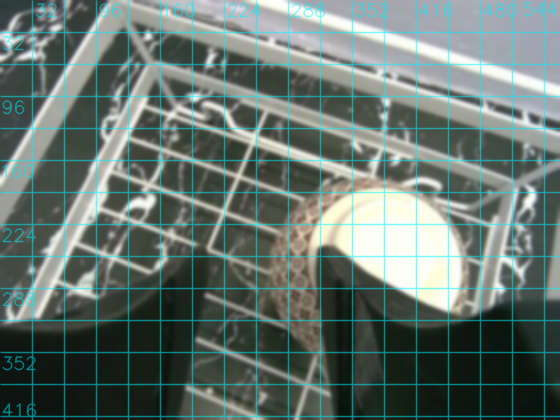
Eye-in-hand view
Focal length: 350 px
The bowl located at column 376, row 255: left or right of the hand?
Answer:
right
